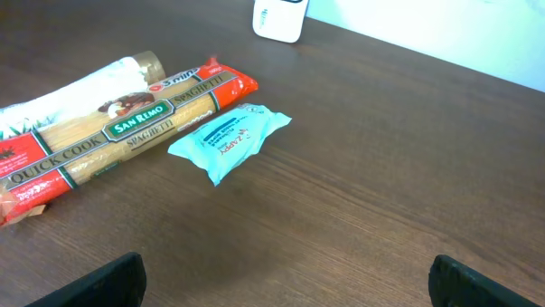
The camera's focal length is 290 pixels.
[request] Suppose the image is cut down the middle and the two halves trade places. Would the orange spaghetti pack then sit in the right-hand half?
[reply] yes
[request] Tap the teal packet located at (228,139) on its side farthest from the orange spaghetti pack. Does it scoot right or left as the camera sees it?
[reply] left
[request] Which gripper side, left or right, should face the teal packet located at (228,139) for a sideways push, as the camera sees it?
[reply] left
